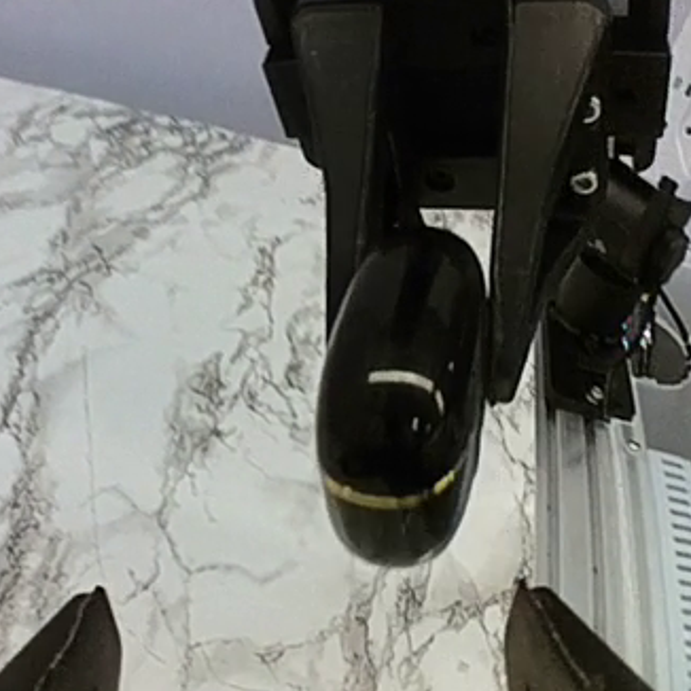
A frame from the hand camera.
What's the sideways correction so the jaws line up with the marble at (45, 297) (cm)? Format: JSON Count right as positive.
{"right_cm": -17.9}
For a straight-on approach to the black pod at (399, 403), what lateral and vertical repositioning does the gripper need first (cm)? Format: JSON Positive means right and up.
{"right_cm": 1.2, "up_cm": 3.0}
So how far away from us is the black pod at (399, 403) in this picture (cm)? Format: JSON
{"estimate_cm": 9.5}
